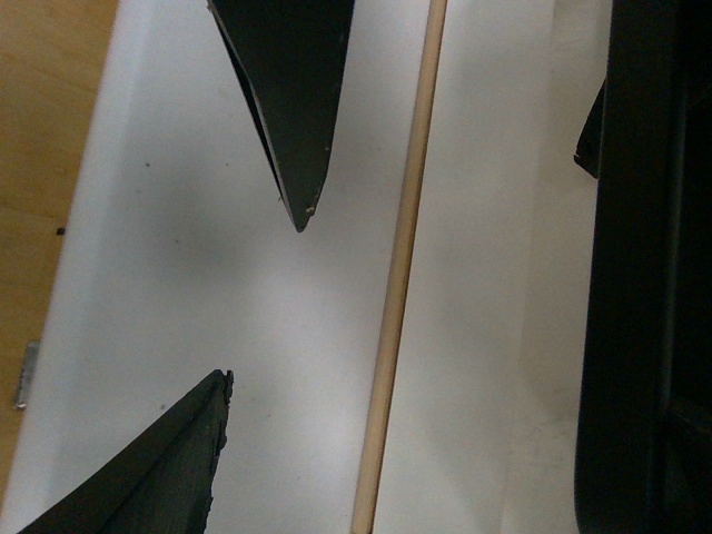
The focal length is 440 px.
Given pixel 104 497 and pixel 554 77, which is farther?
pixel 554 77

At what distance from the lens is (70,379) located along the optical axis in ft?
0.531

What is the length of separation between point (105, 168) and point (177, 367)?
0.084 meters

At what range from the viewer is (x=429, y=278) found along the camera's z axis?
0.249 m

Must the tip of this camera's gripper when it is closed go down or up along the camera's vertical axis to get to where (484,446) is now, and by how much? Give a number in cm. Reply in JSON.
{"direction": "down", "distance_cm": 5.6}

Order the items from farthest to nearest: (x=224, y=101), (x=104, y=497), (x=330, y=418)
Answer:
(x=330, y=418) > (x=224, y=101) > (x=104, y=497)

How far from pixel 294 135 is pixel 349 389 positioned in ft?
0.567

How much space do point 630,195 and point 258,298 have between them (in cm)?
15.7

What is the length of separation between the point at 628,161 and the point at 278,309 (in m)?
0.159

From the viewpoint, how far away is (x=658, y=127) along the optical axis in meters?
0.080

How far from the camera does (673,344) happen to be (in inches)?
3.10

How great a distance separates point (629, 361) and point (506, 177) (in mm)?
156

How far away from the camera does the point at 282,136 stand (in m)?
0.085

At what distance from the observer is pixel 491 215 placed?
224mm

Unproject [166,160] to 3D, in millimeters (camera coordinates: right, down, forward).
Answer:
(-80, -47, 184)

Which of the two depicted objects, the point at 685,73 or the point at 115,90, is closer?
the point at 685,73

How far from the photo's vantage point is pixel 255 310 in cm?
20.2

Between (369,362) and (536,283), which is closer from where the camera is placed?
(536,283)

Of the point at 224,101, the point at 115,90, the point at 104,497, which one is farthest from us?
the point at 224,101

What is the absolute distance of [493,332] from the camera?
0.208m

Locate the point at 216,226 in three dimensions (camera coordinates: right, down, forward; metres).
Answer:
(-0.061, -0.020, 0.194)

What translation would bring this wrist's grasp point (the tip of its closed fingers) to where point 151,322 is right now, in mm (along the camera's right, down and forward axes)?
(-90, -2, 77)

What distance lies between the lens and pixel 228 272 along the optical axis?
196mm

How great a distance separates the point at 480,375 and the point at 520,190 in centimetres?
9.0

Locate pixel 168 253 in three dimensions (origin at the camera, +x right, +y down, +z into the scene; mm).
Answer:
(-78, -8, 183)

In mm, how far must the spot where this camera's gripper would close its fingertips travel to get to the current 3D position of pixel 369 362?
146

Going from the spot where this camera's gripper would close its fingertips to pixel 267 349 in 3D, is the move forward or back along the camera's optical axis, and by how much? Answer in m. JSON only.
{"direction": "forward", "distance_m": 0.105}
